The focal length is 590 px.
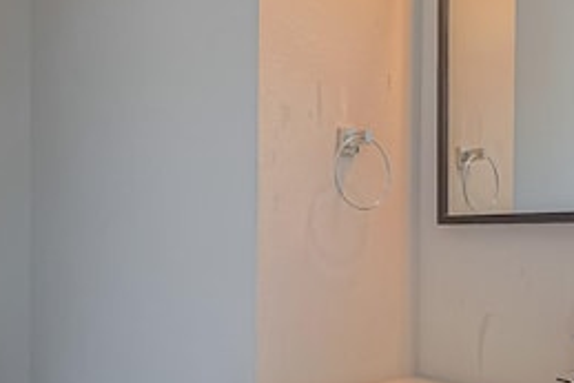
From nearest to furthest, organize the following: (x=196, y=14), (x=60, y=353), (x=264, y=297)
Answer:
(x=264, y=297), (x=196, y=14), (x=60, y=353)

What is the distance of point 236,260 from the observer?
1.12 m

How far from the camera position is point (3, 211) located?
89.4 inches

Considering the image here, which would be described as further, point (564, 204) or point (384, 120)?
point (384, 120)

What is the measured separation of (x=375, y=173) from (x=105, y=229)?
823mm

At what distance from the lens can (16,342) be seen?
7.41 feet

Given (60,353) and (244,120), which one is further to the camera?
(60,353)

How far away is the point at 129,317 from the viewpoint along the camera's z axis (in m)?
1.51

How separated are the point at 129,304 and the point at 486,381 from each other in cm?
89

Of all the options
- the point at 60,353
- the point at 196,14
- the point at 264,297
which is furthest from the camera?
the point at 60,353

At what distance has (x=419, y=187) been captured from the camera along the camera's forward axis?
53.9 inches

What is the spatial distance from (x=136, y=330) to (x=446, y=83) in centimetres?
96

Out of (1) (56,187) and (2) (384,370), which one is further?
(1) (56,187)

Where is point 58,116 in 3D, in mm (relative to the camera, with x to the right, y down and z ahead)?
(-799, -254, 2050)

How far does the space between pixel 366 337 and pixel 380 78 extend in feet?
1.84

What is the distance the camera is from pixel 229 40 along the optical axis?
116cm

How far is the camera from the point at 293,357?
1.11 metres

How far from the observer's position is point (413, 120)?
1.37 meters

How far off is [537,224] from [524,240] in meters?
0.05

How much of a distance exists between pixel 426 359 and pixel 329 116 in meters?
0.59

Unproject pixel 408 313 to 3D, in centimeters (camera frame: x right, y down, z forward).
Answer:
(28, 28, 133)

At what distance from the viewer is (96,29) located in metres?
1.76

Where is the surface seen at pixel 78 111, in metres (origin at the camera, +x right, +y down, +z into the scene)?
(-0.67, -0.25, 1.88)
